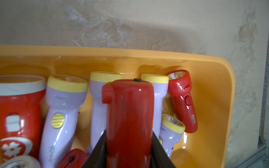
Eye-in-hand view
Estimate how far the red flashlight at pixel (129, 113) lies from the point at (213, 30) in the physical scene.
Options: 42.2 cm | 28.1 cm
28.1 cm
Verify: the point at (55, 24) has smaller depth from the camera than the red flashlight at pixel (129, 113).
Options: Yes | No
No
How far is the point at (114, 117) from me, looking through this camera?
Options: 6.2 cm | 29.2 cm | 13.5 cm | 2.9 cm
6.2 cm
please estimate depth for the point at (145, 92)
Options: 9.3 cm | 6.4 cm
6.4 cm
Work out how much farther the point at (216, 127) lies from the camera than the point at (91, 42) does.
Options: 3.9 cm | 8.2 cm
3.9 cm
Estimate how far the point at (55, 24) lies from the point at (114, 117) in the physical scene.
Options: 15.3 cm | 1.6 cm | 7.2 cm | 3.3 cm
15.3 cm
